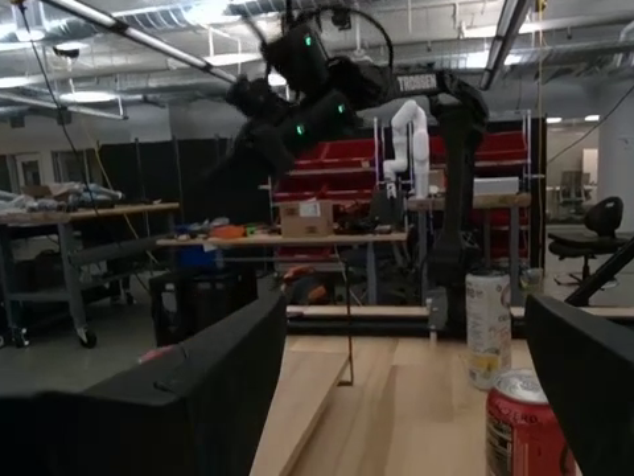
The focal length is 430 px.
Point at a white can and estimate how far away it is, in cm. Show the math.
Position in the image: (486, 283)
Endpoints: (466, 329), (510, 329)
Size in pixels = 510 - 466 = 44 px
Real size ~ 5.5 cm
Distance from the camera = focal length * real size / size in pixels = 430 * 5.5 / 44 = 53.8 cm
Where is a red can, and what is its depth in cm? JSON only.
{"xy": [527, 451], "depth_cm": 29.6}
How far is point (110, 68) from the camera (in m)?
4.608
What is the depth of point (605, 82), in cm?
480.9
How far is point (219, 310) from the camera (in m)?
2.974
